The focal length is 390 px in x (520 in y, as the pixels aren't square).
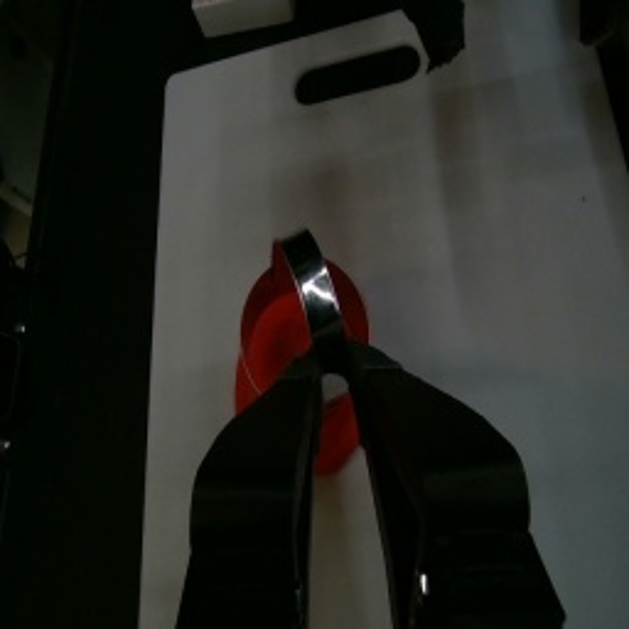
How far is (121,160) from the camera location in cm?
27.3

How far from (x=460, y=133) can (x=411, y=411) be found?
0.178m

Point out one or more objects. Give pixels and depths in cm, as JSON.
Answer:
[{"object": "white cutting board", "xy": [517, 296], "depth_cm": 19.7}]

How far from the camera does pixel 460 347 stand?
0.647ft

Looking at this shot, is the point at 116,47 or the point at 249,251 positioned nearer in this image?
the point at 249,251

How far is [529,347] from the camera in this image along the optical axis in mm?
191

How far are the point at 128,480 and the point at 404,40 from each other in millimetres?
264

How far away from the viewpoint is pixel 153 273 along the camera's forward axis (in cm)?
24.6

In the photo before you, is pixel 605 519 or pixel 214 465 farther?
pixel 605 519

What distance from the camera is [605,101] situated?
0.694ft

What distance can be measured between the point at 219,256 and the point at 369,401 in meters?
0.155

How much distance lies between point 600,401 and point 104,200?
0.310m

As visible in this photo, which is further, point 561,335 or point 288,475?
point 561,335

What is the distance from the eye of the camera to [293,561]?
0.228 feet

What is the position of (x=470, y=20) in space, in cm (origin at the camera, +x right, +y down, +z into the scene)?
(10.0, -14.0, 24.2)

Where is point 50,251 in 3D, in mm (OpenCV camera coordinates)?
(-184, -34, 268)

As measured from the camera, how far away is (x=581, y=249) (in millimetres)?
197

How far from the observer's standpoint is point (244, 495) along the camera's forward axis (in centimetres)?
7.1
